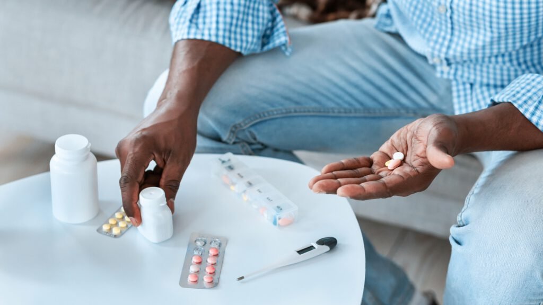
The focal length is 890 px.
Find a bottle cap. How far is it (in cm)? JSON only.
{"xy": [72, 146], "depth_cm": 103.3}
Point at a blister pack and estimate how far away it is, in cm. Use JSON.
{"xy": [203, 261], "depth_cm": 103.1}
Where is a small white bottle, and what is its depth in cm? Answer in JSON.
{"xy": [73, 180], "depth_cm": 103.9}
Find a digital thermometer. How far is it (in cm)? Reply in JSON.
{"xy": [299, 256], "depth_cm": 103.3}
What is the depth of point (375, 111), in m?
1.322
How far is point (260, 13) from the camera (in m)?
1.336
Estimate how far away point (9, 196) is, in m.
1.104
